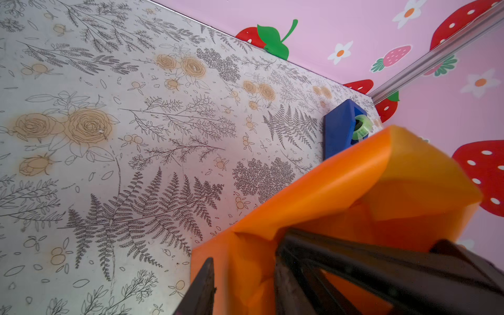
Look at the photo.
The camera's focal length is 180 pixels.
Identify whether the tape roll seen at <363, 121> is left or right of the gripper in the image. The answer is right.
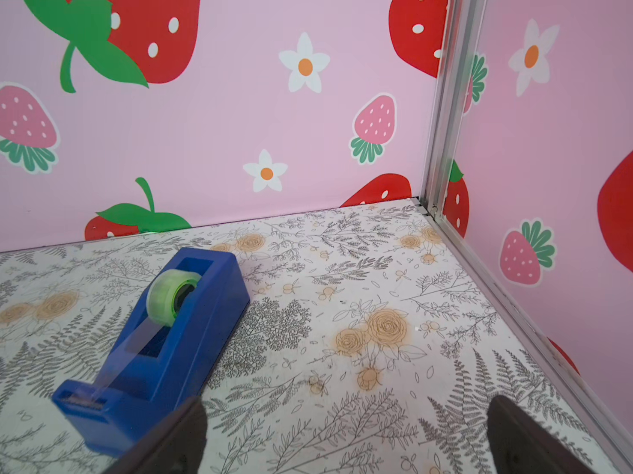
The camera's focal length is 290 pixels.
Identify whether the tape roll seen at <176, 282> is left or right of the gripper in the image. The answer is left.
